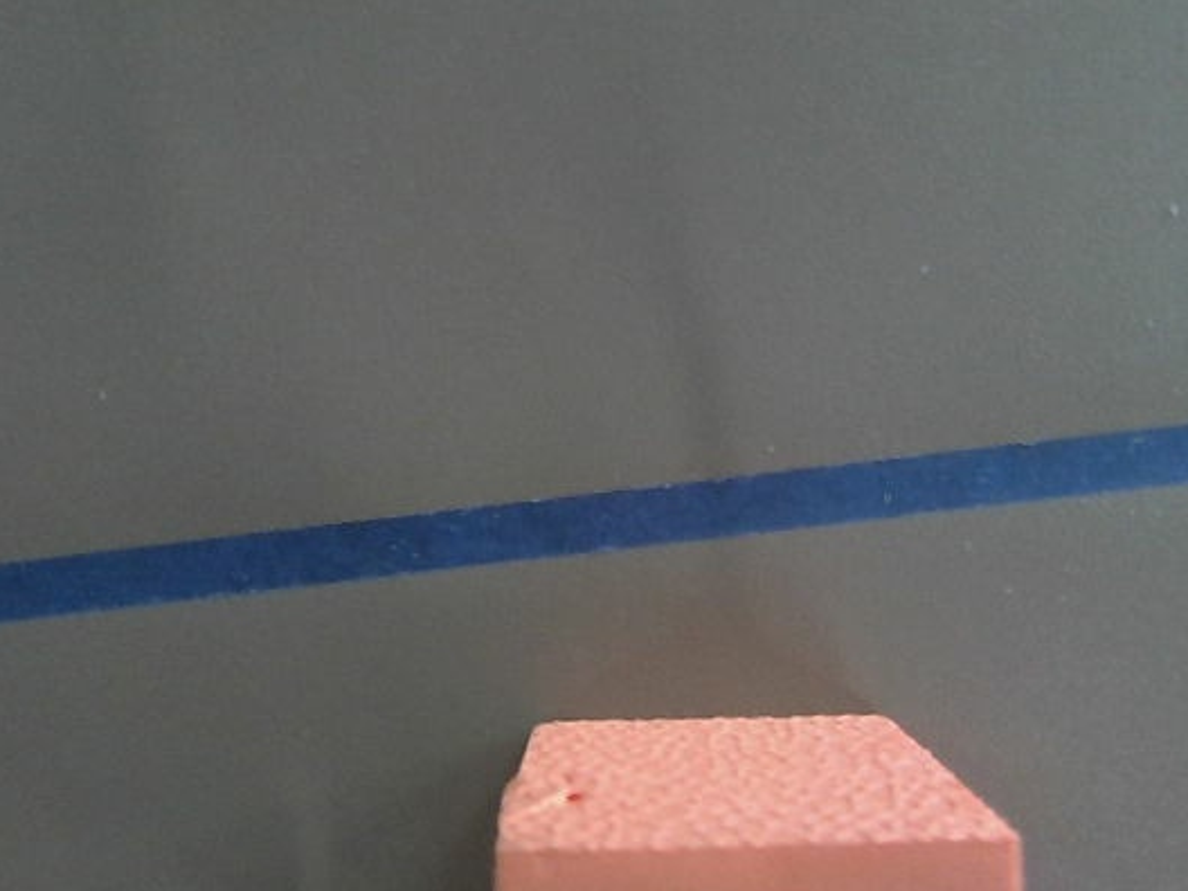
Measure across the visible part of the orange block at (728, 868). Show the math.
Physical span ≈ 5.7 cm
Edges: (498, 868), (1020, 868)
Span in the image = 1020 - 498 = 522 px
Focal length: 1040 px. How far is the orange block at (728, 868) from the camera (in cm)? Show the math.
Depth = focal length * physical span / span in the image = 1040 * 5.7 / 522 = 11.4 cm
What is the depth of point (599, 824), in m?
0.122
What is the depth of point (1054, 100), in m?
0.175
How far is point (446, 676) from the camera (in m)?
0.175
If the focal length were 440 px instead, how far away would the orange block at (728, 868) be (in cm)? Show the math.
Depth = focal length * physical span / span in the image = 440 * 5.7 / 522 = 4.8 cm
